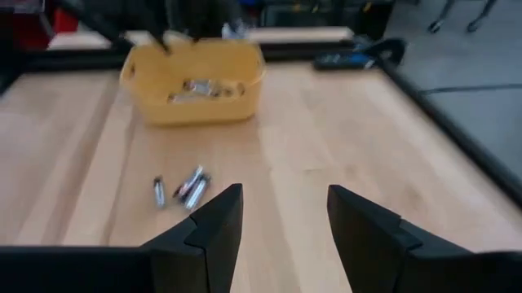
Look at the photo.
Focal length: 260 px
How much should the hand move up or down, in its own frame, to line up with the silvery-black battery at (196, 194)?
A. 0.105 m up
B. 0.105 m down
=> B. 0.105 m down
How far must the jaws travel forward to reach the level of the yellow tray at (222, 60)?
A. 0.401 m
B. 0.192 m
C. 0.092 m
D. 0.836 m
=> A. 0.401 m
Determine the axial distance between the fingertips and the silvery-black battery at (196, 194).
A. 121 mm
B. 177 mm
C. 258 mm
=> B. 177 mm
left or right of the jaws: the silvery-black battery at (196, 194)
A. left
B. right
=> A. left
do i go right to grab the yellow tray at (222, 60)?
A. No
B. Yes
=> A. No
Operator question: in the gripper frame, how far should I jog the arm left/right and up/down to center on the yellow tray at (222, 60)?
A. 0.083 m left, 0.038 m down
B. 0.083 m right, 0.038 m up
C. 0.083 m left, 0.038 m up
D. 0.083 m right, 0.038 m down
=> C. 0.083 m left, 0.038 m up
